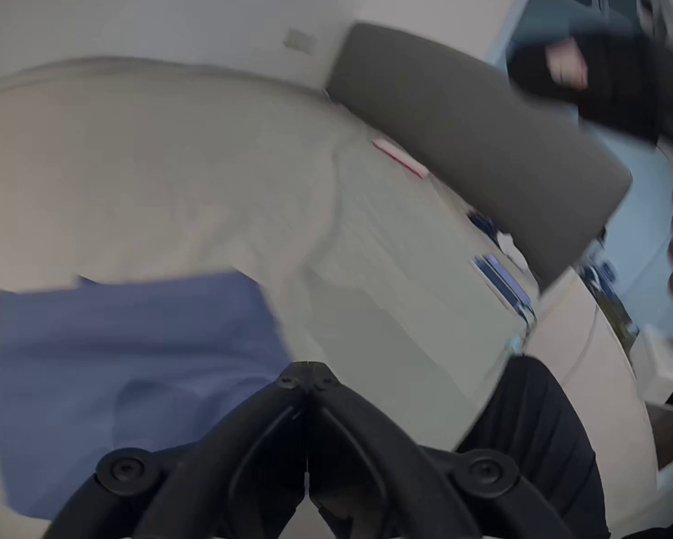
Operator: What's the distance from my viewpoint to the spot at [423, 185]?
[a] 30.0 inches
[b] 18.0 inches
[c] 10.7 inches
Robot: [a] 30.0 inches
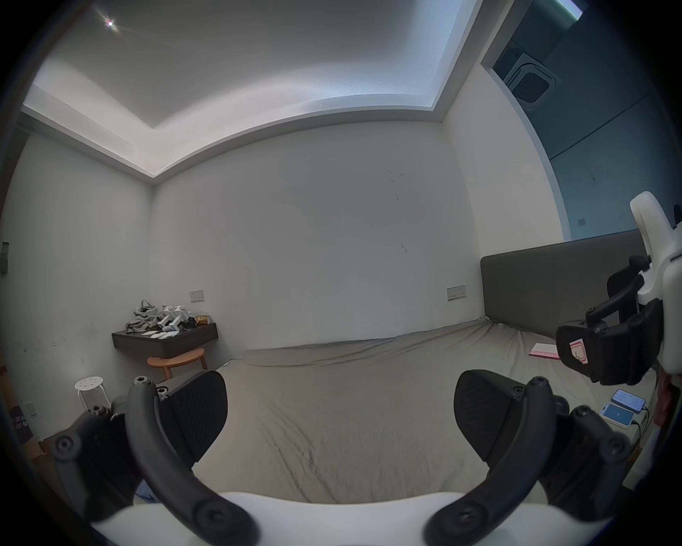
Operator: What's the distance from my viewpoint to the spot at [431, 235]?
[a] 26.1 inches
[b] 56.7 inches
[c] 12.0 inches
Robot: [b] 56.7 inches
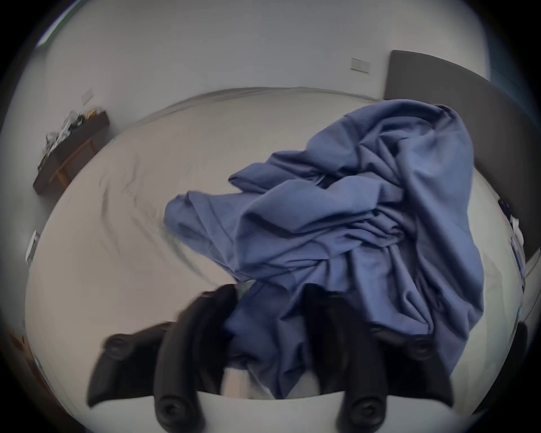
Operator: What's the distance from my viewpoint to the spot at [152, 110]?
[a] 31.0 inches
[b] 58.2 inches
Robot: [a] 31.0 inches
